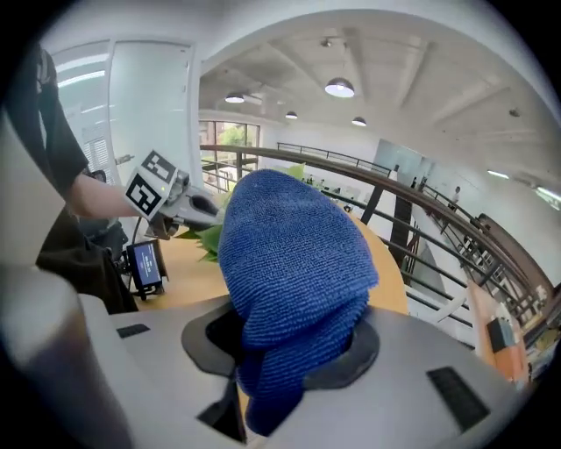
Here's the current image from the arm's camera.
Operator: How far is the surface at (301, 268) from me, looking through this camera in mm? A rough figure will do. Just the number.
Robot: 66
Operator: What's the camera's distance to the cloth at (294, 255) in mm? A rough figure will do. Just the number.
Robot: 69
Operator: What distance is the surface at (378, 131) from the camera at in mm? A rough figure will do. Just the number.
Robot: 3221
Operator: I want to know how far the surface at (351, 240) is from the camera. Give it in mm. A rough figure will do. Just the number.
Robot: 73
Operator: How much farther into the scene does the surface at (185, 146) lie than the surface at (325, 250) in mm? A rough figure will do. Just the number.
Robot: 1266
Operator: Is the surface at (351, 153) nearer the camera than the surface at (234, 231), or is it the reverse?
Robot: surface at (234, 231)
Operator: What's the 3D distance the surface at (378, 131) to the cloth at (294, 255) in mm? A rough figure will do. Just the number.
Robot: 5484
